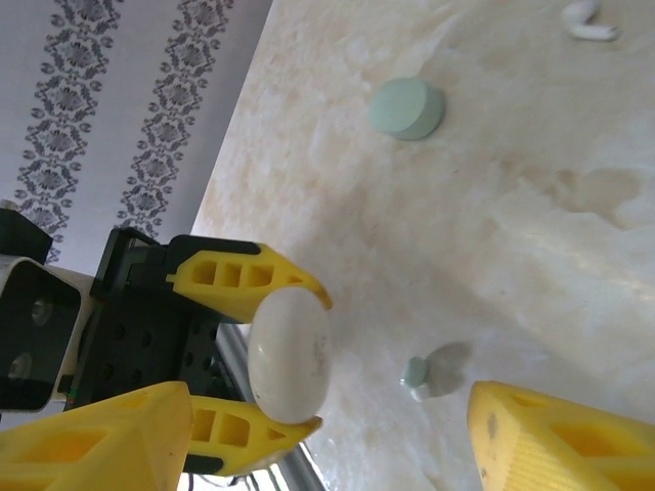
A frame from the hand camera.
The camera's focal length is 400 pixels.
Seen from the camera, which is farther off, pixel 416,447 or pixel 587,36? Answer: Pixel 416,447 sits farther back.
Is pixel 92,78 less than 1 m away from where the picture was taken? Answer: yes
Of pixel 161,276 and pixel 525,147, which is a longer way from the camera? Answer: Pixel 525,147 is more distant.
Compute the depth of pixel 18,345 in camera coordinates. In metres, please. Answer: Roughly 0.115 m from the viewpoint.
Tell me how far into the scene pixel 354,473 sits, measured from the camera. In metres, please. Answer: Estimated at 0.298 m.
